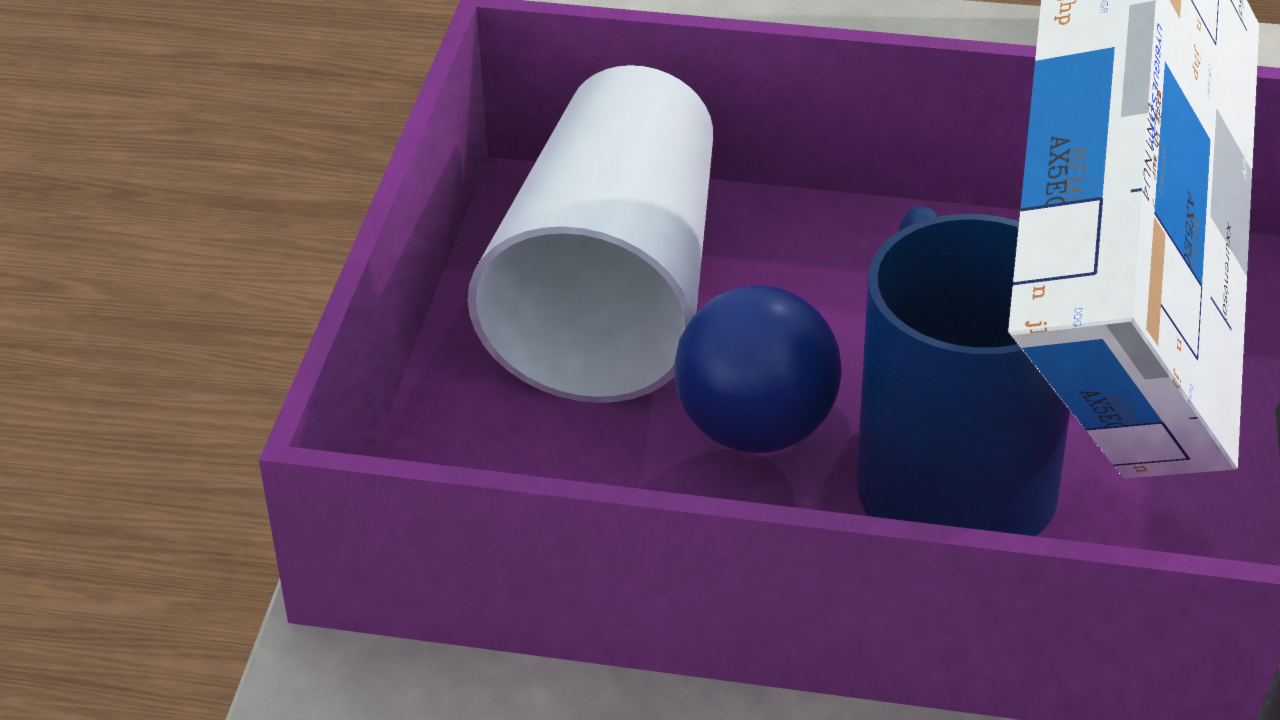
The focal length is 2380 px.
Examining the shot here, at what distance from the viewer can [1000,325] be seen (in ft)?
2.647

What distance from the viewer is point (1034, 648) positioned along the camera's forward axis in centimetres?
72.3

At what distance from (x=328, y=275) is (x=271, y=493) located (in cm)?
164.5

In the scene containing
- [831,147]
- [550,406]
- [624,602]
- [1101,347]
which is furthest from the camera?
[831,147]

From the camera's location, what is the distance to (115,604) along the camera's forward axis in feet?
6.720

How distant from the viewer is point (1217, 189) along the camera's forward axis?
0.755m

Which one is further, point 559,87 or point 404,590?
point 559,87

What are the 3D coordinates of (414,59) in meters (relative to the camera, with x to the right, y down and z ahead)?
(-0.250, -0.334, 2.644)

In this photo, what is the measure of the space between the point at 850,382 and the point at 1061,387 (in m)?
0.154

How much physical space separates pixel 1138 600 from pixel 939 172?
0.269 m

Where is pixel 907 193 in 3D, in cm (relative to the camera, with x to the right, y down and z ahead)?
(10.5, -6.5, 93.5)

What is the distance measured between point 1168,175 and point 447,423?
0.901 feet

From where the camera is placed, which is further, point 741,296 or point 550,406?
point 550,406

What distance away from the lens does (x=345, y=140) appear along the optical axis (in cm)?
253.5

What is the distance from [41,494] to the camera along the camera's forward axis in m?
2.149

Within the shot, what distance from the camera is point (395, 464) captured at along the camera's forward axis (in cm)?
72.9

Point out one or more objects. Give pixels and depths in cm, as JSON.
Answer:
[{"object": "cup", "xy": [591, 287], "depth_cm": 88.6}, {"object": "mug", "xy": [952, 399], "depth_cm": 74.6}]

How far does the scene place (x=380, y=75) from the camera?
2623 mm
